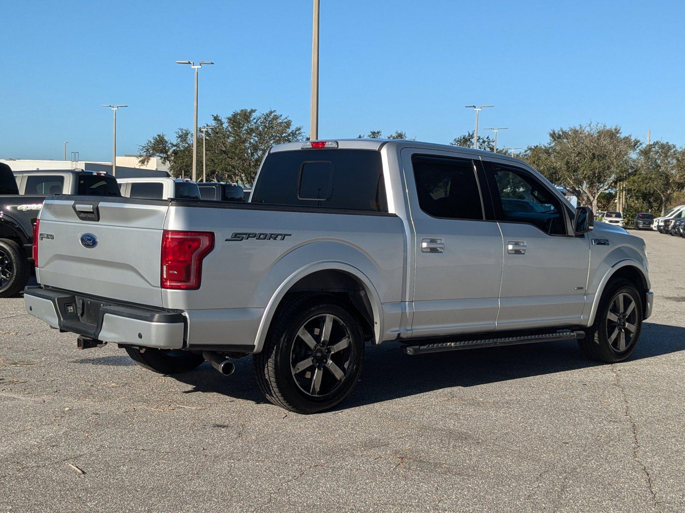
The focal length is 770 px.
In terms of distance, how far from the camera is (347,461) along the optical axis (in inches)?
179

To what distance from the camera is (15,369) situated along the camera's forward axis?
6.69 meters

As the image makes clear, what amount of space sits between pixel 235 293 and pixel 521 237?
2.85 m

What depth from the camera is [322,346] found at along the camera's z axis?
219 inches

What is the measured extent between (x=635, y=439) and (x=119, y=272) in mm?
3627

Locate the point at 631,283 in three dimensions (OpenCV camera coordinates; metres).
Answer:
(2.95, 0.27, 7.87)

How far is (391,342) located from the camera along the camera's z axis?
8.74 meters

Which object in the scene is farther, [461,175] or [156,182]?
[156,182]

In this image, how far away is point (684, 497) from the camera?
416 centimetres

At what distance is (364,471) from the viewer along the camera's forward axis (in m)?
4.39

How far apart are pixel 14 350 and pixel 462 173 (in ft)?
15.1

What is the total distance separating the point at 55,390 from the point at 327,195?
2657mm

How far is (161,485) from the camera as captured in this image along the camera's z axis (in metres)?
4.08

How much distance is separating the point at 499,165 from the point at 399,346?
2476mm

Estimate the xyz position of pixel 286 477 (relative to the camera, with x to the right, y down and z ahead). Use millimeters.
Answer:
(-308, 1221, 4262)

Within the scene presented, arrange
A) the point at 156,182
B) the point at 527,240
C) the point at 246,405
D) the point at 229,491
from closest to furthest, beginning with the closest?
the point at 229,491, the point at 246,405, the point at 527,240, the point at 156,182

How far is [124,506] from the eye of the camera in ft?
12.5

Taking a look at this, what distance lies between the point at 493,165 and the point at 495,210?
431mm

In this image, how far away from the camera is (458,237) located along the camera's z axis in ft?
20.5

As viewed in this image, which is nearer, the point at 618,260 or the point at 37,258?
the point at 37,258

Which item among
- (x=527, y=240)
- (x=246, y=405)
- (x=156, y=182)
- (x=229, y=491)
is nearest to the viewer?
(x=229, y=491)

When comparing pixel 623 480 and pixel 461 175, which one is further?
pixel 461 175

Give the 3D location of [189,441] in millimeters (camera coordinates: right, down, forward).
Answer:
(-957, 1157, 4812)
